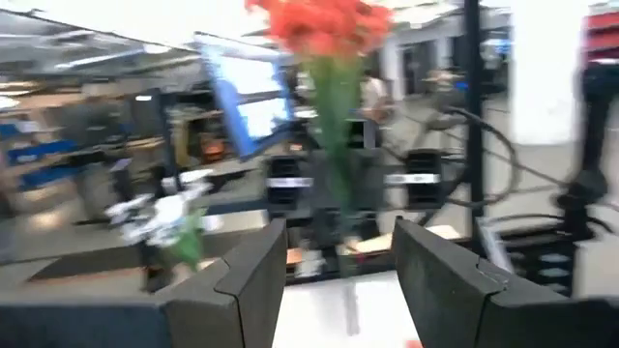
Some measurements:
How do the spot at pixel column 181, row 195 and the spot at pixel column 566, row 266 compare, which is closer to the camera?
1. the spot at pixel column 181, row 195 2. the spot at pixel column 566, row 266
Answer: 1. the spot at pixel column 181, row 195
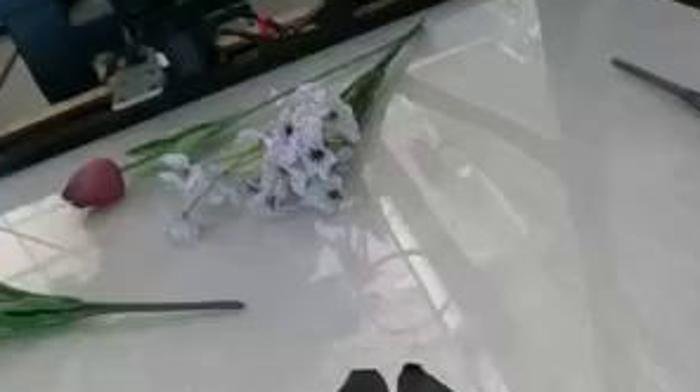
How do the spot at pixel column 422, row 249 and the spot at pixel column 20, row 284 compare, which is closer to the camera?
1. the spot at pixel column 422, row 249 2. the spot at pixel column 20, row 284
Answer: 1. the spot at pixel column 422, row 249
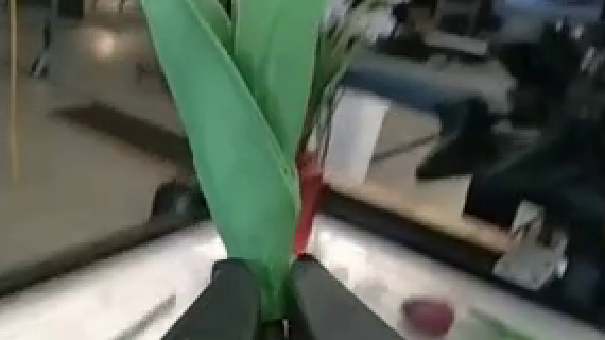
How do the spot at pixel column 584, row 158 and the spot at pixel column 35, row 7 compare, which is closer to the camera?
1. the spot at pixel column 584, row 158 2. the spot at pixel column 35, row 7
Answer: 1. the spot at pixel column 584, row 158
